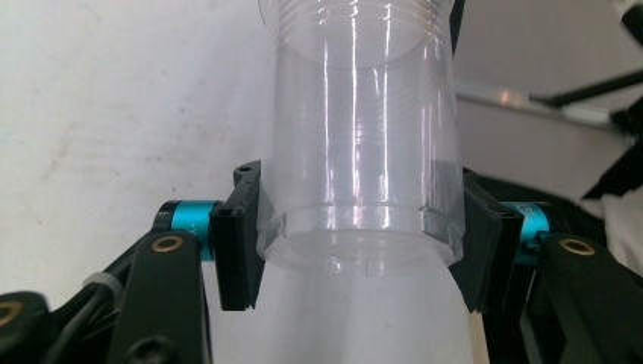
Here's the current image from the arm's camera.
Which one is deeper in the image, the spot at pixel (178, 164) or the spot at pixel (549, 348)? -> the spot at pixel (178, 164)
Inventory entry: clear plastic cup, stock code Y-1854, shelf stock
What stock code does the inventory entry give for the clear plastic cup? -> The stock code is Y-1854.
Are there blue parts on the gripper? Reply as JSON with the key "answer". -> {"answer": "yes"}
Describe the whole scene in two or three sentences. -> A clear plastic cup is held between two black gripper jaws above a pale surface. The gripper's arms are black with bright blue cylindrical parts near the jaws. Some dark rods and fabric can be seen off to the right.
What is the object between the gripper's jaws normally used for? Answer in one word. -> Drinking
